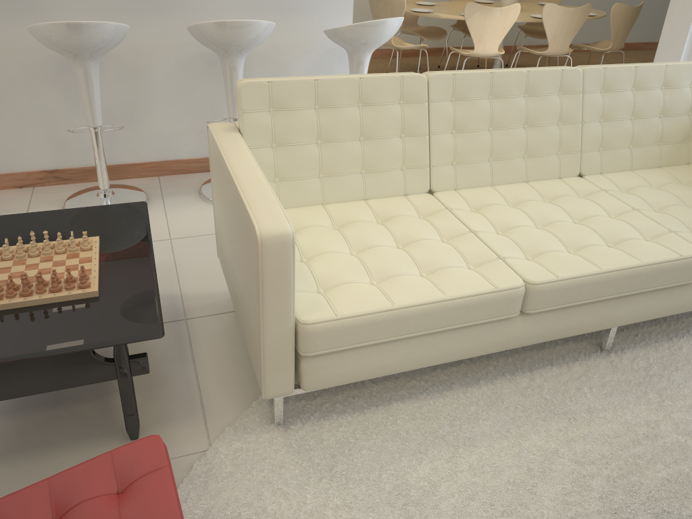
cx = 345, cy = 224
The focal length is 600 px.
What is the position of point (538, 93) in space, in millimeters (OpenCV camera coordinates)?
(853, -579, 2655)

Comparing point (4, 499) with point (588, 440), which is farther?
point (588, 440)

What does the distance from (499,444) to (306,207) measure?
1.11 meters

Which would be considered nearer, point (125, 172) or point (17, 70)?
point (17, 70)

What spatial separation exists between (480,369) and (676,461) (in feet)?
2.21

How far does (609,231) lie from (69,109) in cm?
287

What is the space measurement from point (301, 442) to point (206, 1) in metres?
2.52

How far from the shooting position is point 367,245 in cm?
215

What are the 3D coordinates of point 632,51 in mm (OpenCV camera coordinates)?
(3991, -2409, 8322)

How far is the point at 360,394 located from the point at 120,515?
1.00 m

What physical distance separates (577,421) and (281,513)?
1.03m

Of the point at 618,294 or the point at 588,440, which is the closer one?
the point at 588,440

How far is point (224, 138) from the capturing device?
85.8 inches

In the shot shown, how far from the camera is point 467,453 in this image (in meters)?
1.87

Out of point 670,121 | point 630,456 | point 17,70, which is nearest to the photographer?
point 630,456

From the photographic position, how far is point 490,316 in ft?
6.44

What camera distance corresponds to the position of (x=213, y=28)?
2926mm

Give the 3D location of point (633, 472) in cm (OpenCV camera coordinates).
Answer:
(88, 76, 183)

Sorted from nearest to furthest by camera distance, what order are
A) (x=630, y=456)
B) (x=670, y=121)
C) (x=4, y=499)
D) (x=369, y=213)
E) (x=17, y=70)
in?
(x=4, y=499)
(x=630, y=456)
(x=369, y=213)
(x=670, y=121)
(x=17, y=70)

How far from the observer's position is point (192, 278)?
8.89 feet

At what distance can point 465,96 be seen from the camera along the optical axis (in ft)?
8.32

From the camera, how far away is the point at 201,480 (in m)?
1.74

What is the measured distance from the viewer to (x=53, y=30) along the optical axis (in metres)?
2.69
